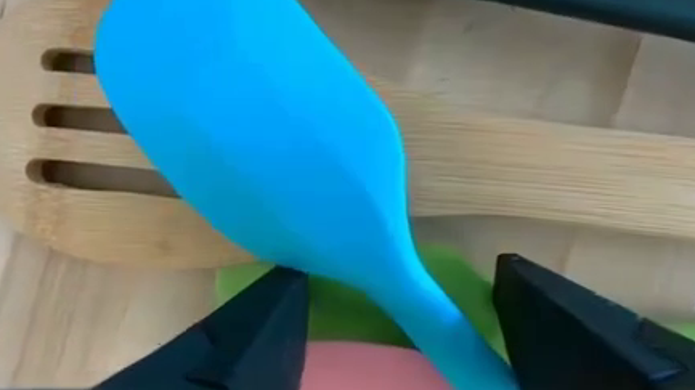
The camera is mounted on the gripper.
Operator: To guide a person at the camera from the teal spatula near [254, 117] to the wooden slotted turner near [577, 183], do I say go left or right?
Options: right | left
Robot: right
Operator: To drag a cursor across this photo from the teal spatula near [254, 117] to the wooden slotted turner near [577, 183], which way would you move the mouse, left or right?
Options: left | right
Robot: right
